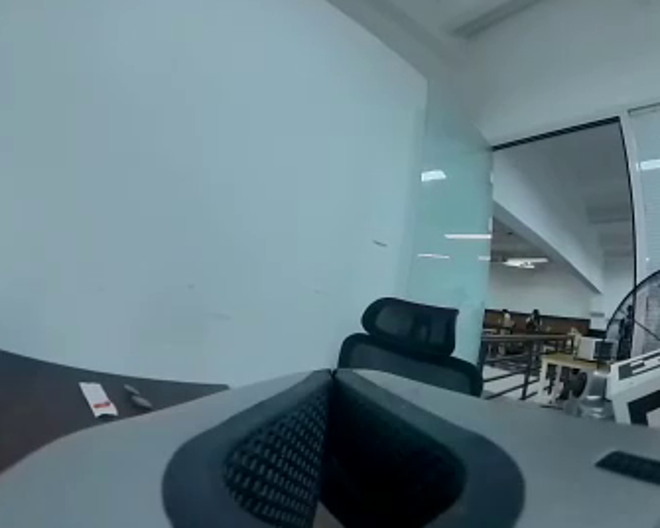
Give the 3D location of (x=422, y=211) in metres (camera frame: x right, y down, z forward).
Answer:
(0.543, -0.301, 1.676)

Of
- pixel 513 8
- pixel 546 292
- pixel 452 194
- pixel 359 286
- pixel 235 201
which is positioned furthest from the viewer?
pixel 546 292

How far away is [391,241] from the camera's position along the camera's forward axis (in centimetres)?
155.4

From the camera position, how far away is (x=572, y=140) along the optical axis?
9.624ft

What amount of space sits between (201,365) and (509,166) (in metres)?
3.308

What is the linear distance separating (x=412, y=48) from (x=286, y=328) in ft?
8.093

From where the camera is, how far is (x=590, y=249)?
184.43 inches

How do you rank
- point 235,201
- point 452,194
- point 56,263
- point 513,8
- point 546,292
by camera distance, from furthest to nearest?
point 546,292, point 513,8, point 452,194, point 235,201, point 56,263

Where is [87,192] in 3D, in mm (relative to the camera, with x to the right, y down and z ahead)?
(-789, -215, 795)

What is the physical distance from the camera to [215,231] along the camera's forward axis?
3.422 feet

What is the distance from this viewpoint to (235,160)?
107.5 cm

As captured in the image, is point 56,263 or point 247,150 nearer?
point 56,263

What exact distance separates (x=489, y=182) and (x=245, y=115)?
1.843 meters

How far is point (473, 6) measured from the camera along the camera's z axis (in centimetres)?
195.6

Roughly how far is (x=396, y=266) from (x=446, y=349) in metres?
0.697

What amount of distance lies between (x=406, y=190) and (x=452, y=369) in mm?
1042

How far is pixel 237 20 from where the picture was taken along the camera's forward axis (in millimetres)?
1040

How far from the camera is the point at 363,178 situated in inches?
56.85

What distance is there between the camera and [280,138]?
3.878ft

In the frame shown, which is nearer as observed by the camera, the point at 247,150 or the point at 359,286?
the point at 247,150

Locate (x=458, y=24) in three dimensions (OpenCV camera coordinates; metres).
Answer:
(1.239, -2.267, 2.183)

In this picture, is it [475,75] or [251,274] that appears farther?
[475,75]

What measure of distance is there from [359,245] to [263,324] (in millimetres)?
591
